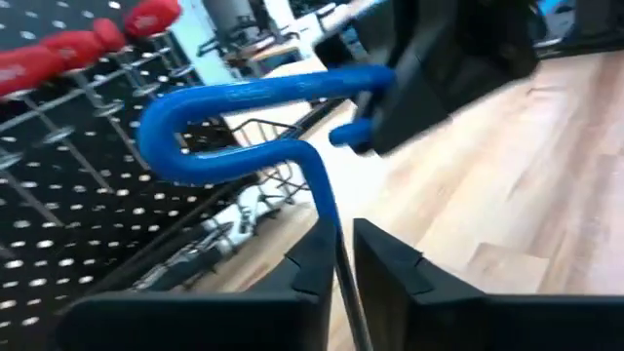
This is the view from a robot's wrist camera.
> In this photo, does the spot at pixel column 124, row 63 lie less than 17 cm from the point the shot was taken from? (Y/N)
N
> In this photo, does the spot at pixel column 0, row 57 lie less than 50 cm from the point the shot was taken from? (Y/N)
Y
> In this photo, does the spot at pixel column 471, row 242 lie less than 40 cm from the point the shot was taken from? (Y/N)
Y
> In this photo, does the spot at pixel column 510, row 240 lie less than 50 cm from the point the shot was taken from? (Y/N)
Y
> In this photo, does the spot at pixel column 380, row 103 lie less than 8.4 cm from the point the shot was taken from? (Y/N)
N
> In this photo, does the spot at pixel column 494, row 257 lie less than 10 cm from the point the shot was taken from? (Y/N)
N
